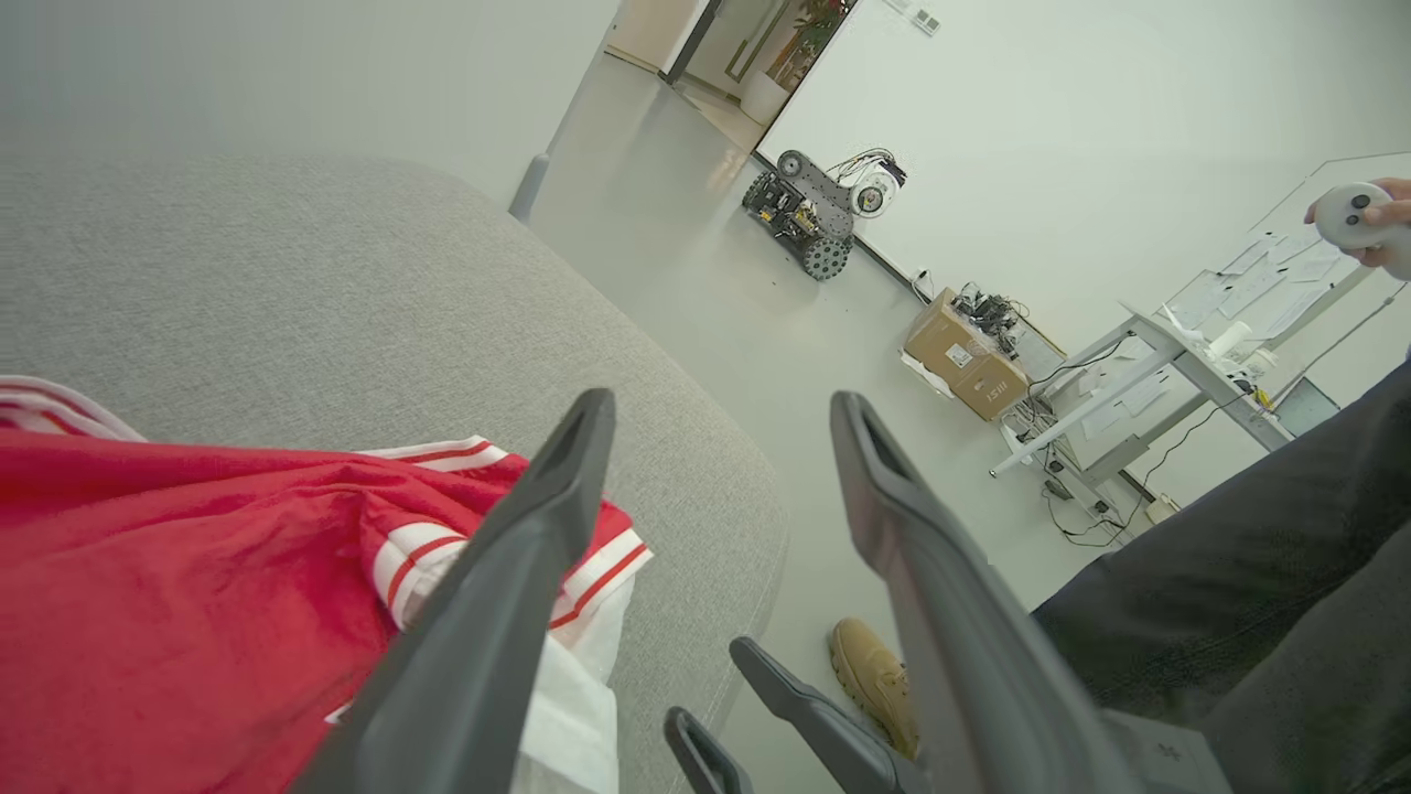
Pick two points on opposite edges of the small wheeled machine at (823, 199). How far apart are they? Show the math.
Real span ≈ 58.4 cm
Edges: (781, 242), (874, 149)
Span in pixels = sqrt((874 - 781)^2 + (242 - 149)^2) = 132 px
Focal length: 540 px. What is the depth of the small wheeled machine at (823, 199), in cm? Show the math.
Distance from the camera = focal length * real span / span in pixels = 540 * 58.4 / 132 = 238.9 cm
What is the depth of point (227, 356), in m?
0.244
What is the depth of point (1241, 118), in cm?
267.0
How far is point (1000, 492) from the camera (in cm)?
201.9
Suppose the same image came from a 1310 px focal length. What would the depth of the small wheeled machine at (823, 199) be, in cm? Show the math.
Distance from the camera = focal length * real span / span in pixels = 1310 * 58.4 / 132 = 579.6 cm
